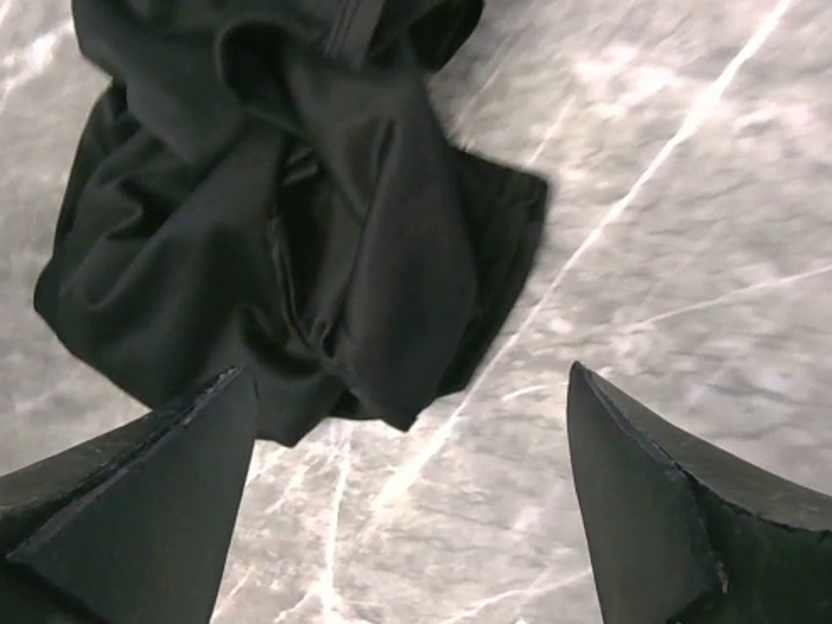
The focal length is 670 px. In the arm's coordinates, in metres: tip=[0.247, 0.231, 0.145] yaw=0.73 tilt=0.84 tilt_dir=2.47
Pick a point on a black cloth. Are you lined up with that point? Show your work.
Black cloth: pixel (274, 211)
Going straight down, the gripper lands at: (480, 332)
Offset right in the picture ≈ -0.069 m
Offset up in the picture ≈ 0.047 m
Picture right, in the arm's axes = (cos(yaw), sin(yaw)) = (cos(0.73), sin(0.73)) = (0.745, 0.667)
Picture up, in the arm's axes = (-sin(yaw), cos(yaw)) = (-0.667, 0.745)
Move = offset right * picture right + offset up * picture up = -0.069 * (0.745, 0.667) + 0.047 * (-0.667, 0.745) = (-0.083, -0.011) m
New position = tip + move = (0.247, 0.231) + (-0.083, -0.011) = (0.164, 0.220) m
Distance to move = sqrt((-0.083)^2 + (-0.011)^2) = 0.084 m
Lined up (within 0.02 m)? 0.084 >= 0.02, so no
